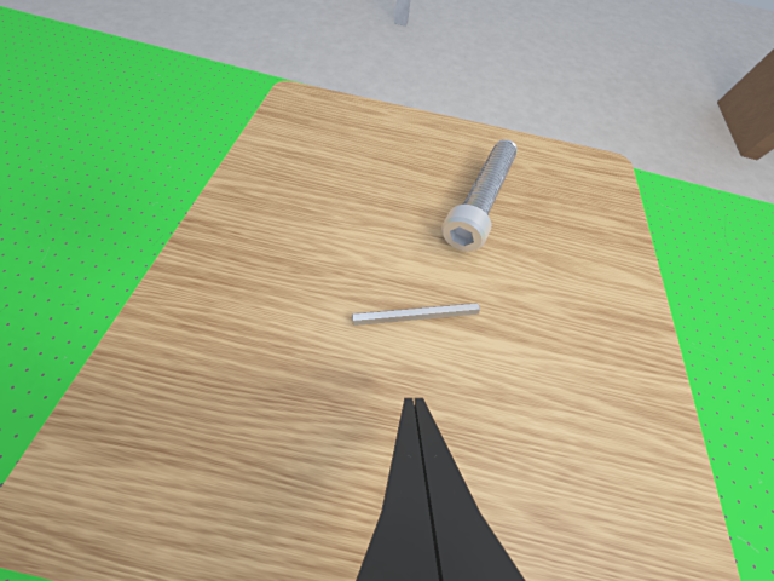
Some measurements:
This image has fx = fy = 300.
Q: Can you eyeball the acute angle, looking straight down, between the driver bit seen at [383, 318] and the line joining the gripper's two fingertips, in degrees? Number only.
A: 8
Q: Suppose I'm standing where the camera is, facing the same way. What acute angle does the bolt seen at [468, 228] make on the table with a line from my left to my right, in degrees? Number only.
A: 63
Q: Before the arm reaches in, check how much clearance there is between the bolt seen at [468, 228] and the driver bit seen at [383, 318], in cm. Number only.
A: 3.8
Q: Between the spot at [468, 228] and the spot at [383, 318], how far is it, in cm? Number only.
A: 8.0
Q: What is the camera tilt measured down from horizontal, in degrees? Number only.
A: 63
